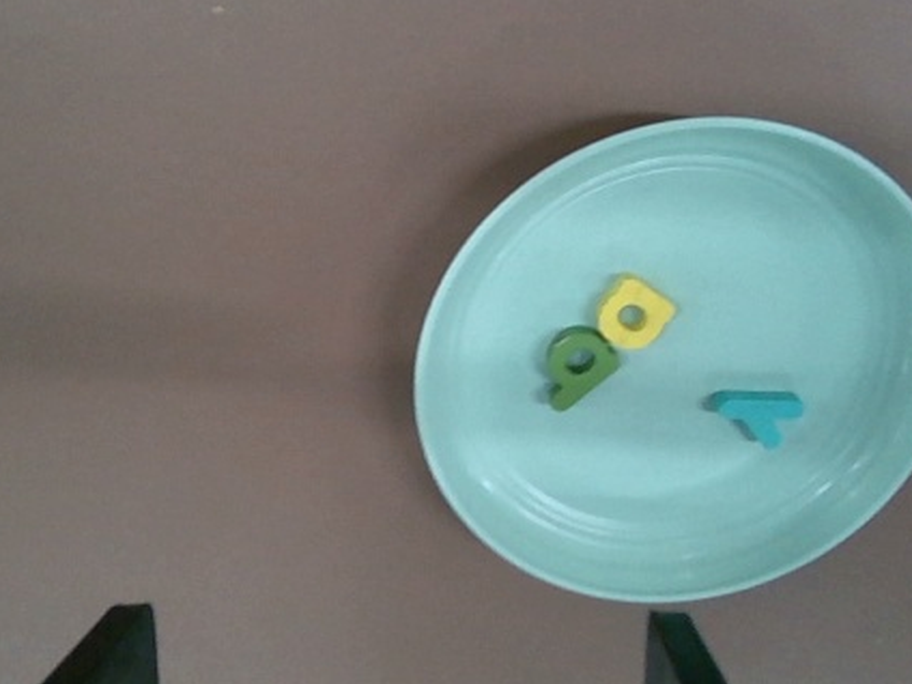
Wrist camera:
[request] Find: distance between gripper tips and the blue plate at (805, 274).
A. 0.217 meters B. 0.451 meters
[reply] A
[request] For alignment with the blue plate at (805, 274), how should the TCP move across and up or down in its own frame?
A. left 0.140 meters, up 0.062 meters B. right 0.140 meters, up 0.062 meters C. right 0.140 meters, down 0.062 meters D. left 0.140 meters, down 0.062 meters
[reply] B
